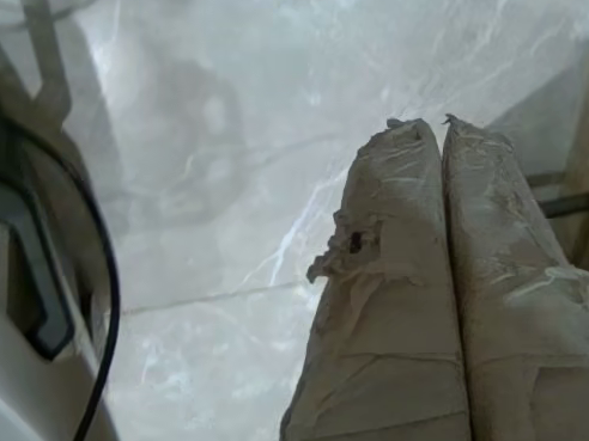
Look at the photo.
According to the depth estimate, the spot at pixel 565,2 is 616 mm from the camera.
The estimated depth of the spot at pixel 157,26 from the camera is 569 mm.
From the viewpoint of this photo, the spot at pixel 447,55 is 630 mm away.
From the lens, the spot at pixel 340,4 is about 580 mm away.
